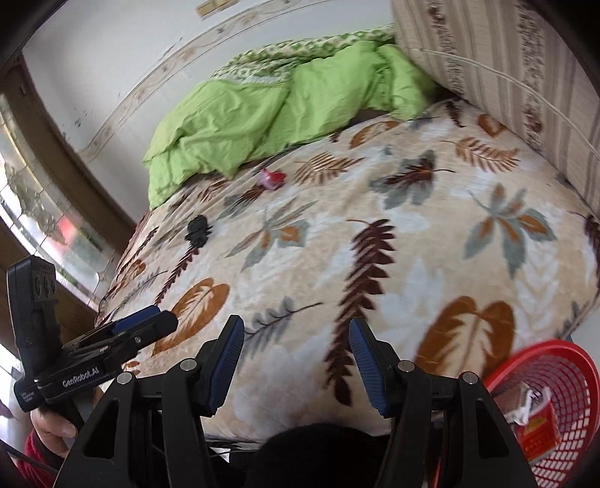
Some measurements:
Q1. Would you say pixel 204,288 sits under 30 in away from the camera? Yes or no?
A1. Yes.

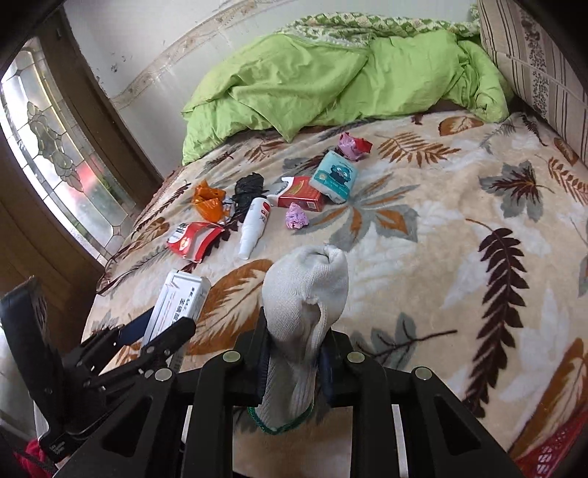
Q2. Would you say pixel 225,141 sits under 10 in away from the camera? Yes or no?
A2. No.

